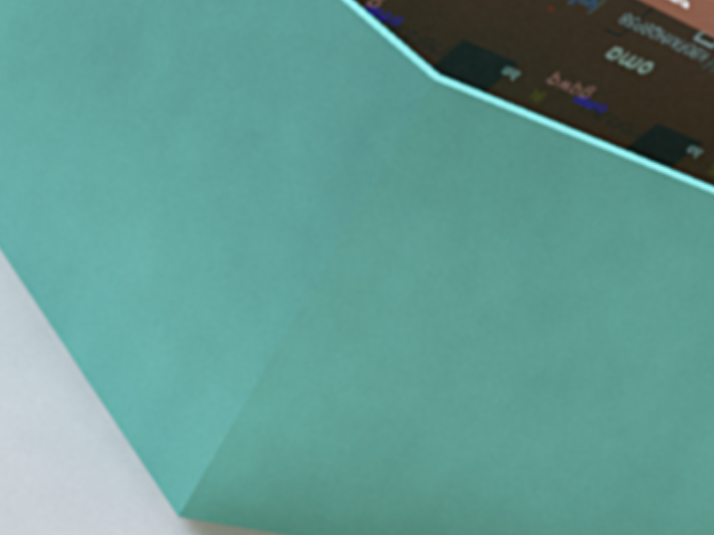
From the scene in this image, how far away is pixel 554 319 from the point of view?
471 millimetres

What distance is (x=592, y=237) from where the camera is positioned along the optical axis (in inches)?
18.17

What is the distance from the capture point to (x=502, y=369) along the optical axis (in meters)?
0.471

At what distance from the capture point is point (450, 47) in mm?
499

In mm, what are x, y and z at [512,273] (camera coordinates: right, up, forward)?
(38, -2, 454)

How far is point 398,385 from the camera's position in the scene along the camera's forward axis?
1.493 feet

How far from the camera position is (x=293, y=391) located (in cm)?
43.9

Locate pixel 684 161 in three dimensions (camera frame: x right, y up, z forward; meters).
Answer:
(0.101, 0.033, 0.571)

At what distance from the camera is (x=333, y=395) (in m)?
0.446

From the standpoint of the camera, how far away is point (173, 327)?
0.460 metres

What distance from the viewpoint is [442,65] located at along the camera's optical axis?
0.504 metres

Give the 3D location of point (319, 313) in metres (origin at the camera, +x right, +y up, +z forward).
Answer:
(-0.008, -0.011, 0.430)
